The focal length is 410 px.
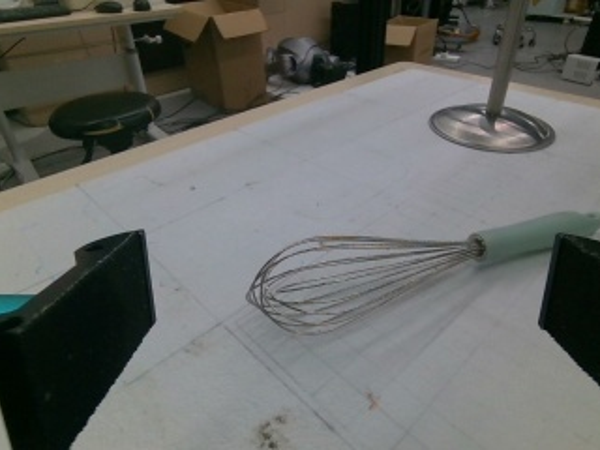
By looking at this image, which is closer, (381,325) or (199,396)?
(199,396)

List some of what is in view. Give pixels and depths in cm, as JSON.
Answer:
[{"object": "whisk", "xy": [396, 269], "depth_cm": 30.6}]

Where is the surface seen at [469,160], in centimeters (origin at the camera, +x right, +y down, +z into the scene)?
(18.7, -7.1, 44.4)

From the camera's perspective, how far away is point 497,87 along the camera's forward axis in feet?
1.58

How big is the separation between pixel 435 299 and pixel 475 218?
0.11m

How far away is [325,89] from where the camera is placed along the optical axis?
0.72 m

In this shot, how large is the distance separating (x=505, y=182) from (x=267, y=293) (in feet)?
0.89

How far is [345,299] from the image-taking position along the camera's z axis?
28.2cm

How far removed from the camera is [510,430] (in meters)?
0.20

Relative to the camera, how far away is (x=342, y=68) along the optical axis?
8.162 feet

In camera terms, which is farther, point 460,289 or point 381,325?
point 460,289

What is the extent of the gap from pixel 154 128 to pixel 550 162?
1.93 meters

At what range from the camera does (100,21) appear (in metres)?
1.36

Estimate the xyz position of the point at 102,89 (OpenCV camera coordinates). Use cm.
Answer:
(-94.2, -64.8, 194.4)

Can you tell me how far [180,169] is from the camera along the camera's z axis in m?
0.44

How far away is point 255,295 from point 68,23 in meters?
1.44

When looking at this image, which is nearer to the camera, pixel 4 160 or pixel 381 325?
pixel 381 325

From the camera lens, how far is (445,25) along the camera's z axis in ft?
11.71
